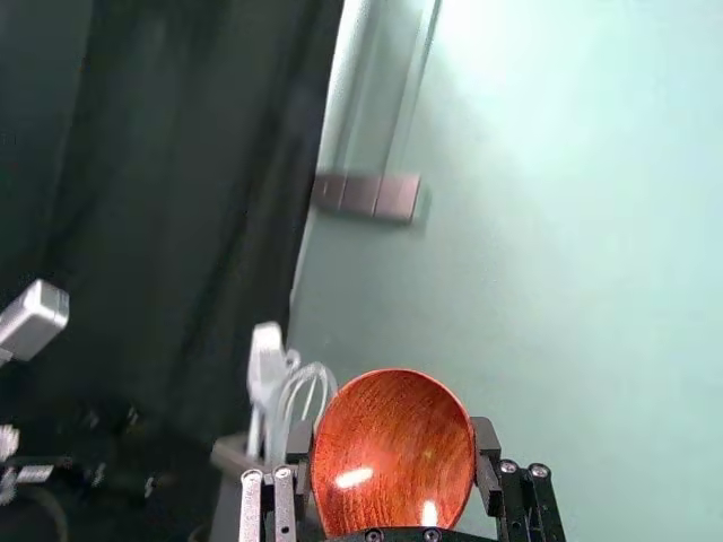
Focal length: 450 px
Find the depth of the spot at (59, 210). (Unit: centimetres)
70 centimetres
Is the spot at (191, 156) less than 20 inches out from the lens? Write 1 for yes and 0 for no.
0
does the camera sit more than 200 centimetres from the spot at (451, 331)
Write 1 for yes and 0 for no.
0
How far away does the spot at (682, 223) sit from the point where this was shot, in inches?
27 inches
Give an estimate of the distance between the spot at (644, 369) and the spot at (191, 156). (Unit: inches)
34 inches
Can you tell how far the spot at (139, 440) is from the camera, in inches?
17 inches
